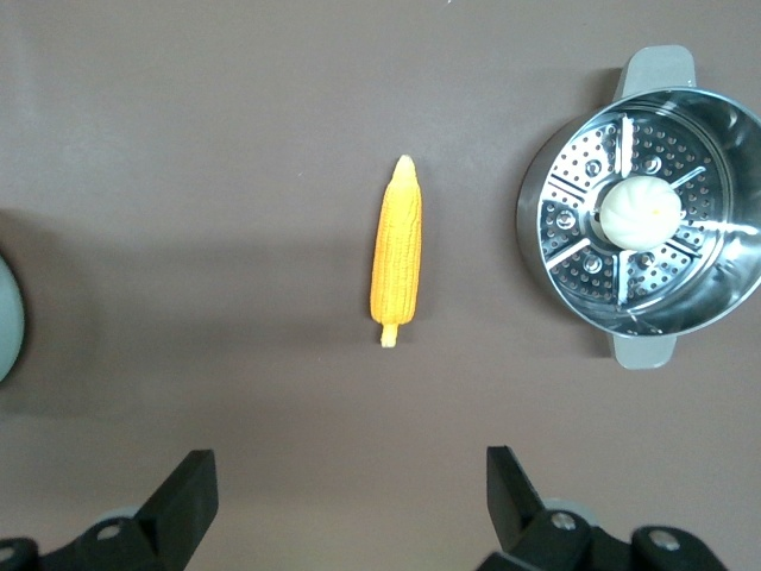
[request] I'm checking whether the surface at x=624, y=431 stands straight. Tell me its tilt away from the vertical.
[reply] 90°.
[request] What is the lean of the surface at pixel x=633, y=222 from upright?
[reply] 61°.
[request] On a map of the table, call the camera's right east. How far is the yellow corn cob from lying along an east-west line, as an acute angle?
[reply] 86°.
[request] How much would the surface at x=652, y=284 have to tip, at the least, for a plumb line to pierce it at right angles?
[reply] 2°.
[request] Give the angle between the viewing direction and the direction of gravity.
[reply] 12°.
